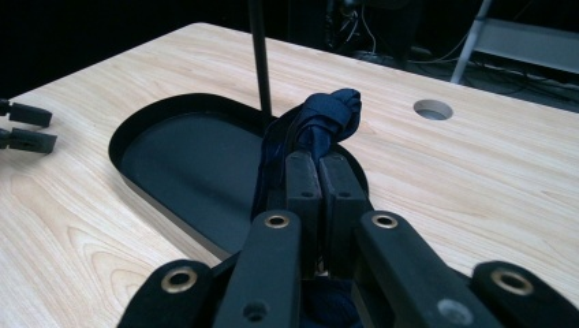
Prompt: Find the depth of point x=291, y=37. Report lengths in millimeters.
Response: 1385

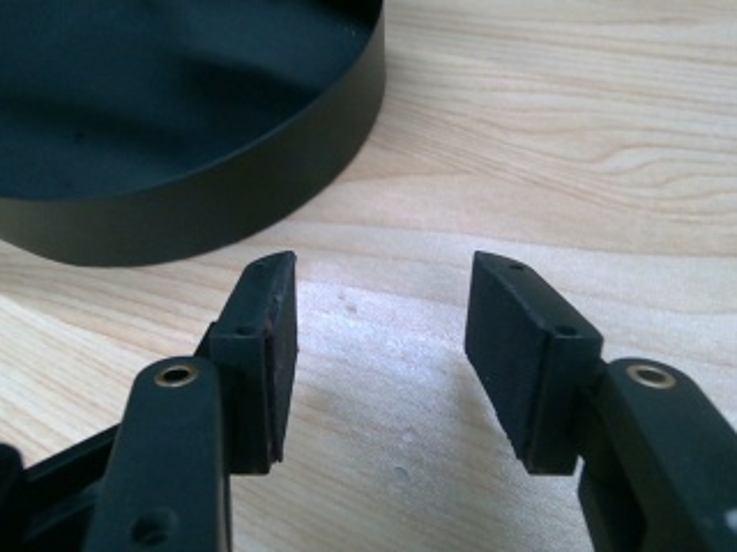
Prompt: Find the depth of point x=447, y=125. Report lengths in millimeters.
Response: 160

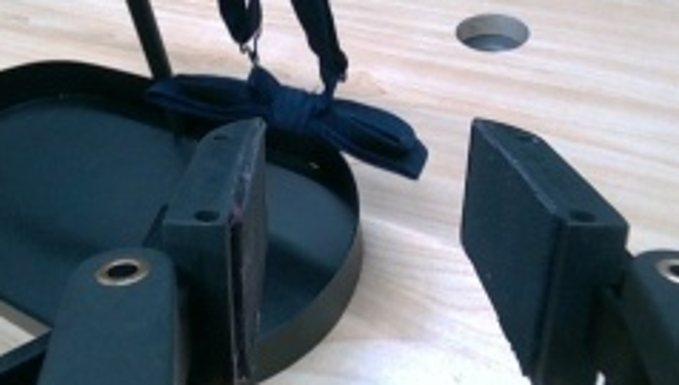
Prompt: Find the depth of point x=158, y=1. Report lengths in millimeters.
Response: 509

